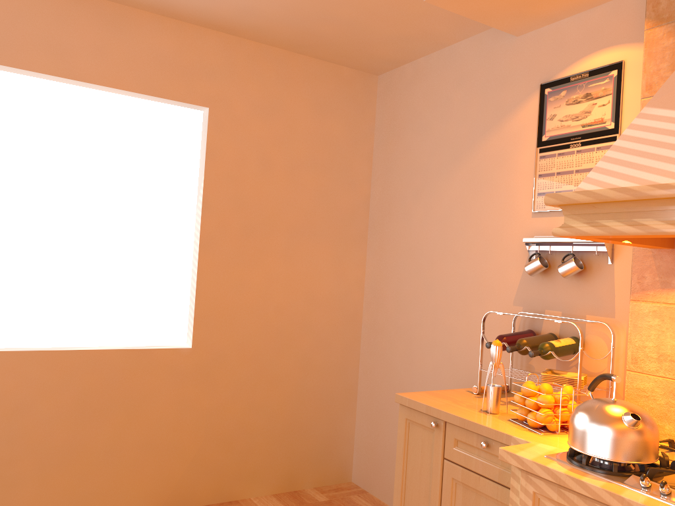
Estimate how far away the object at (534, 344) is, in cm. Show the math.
Endpoints: (506, 350), (557, 336)
Real size ≈ 22.7 cm
Apparent size = √((557 − 506)² + (350 − 336)²) = 53 px
Focal length ≈ 580 px
Depth = focal length × real size / apparent size = 580 × 22.7 / 53 = 248.4 cm
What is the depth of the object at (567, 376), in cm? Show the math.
Endpoints: (540, 374), (587, 377)
Real size ≈ 18.6 cm
Apparent size = √((587 − 540)² + (377 − 374)²) = 47 px
Depth = focal length × real size / apparent size = 580 × 18.6 / 47 = 229.5 cm
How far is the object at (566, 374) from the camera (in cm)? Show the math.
Endpoints: (540, 372), (587, 377)
Real size ≈ 18.7 cm
Apparent size = √((587 − 540)² + (377 − 372)²) = 47 px
Depth = focal length × real size / apparent size = 580 × 18.7 / 47 = 230.8 cm
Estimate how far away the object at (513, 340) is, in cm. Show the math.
Endpoints: (485, 346), (536, 334)
Real size ≈ 23.1 cm
Apparent size = √((536 − 485)² + (346 − 334)²) = 52 px
Depth = focal length × real size / apparent size = 580 × 23.1 / 52 = 257.7 cm
